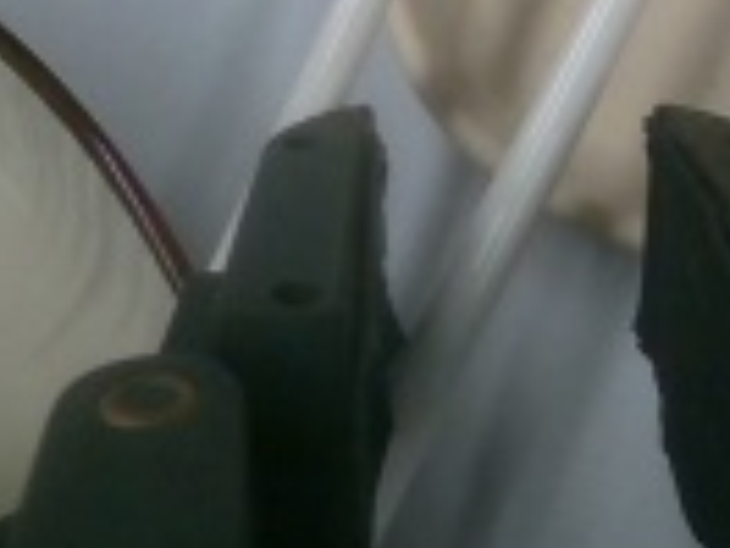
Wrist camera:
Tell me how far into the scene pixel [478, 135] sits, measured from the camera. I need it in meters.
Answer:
Estimated at 0.130 meters.
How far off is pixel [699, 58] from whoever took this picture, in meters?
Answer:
Maybe 0.129 meters.
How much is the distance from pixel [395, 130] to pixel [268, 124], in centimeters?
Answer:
roughly 1.7 centimeters
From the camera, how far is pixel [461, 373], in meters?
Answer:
I'd say 0.138 meters.
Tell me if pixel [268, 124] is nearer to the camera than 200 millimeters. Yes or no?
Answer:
yes
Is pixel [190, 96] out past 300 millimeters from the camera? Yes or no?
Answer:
no
